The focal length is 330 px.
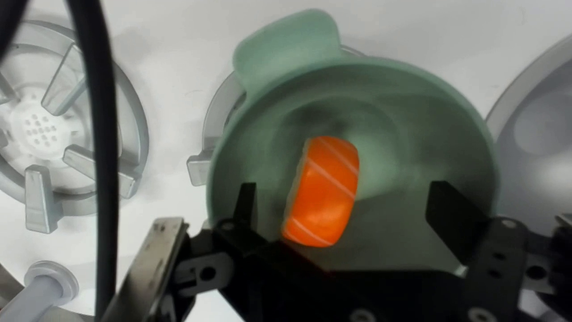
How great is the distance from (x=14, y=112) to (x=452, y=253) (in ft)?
0.865

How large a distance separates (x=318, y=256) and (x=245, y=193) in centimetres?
5.8

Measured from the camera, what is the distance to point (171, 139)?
0.218m

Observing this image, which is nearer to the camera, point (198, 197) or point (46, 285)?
point (198, 197)

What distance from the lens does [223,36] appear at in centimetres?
18.9

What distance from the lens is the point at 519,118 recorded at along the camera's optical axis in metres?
0.195

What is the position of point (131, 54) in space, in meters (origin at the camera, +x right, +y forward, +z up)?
(-0.093, 0.198, 0.065)

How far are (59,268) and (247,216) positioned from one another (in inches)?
9.21

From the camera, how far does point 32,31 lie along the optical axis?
0.189 meters

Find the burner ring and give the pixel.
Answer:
(136, 129)

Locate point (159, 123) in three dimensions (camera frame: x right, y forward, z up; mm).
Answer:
(-82, 214, 25)

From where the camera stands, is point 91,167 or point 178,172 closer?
point 91,167

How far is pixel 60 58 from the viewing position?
19.6 centimetres

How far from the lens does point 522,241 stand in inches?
4.17

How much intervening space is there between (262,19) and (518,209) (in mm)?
202

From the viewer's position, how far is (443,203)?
147mm

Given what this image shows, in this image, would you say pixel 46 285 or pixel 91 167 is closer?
pixel 91 167

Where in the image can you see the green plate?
(413,150)

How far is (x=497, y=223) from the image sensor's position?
117mm
